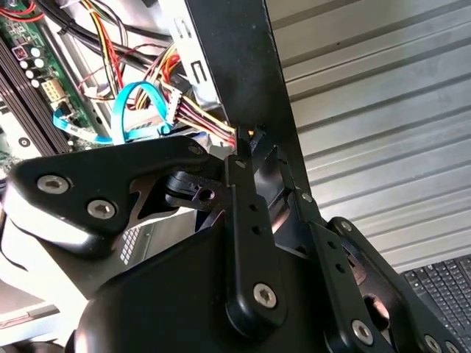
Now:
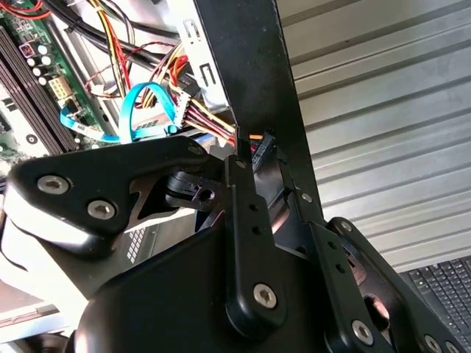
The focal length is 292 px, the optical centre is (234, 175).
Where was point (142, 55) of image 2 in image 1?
[135, 56]
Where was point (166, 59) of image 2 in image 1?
[159, 60]
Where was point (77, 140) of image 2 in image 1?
[70, 142]
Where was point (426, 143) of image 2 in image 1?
[418, 143]
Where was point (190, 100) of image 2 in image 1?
[181, 97]
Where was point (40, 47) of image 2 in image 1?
[33, 50]
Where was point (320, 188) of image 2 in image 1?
[314, 189]
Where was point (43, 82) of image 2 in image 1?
[36, 85]
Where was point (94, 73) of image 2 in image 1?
[87, 75]
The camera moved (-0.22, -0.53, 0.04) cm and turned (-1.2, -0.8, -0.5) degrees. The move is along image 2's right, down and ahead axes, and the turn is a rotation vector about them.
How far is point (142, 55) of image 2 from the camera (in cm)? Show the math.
In image 1: (135, 56)
Lens distortion: small
Corrected for the turn = (135, 56) rotated by (1.2, 0.8, 0.5) degrees = (140, 49)
Disparity in y = 49 - 55 = -6 px, too small to triangulate
Estimated depth ≈ 24.2 cm
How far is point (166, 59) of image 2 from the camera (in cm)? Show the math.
In image 1: (159, 60)
Lens distortion: small
Corrected for the turn = (159, 60) rotated by (1.2, 0.8, 0.5) degrees = (164, 53)
Disparity in y = 53 - 59 = -6 px, too small to triangulate
Estimated depth ≈ 23.2 cm
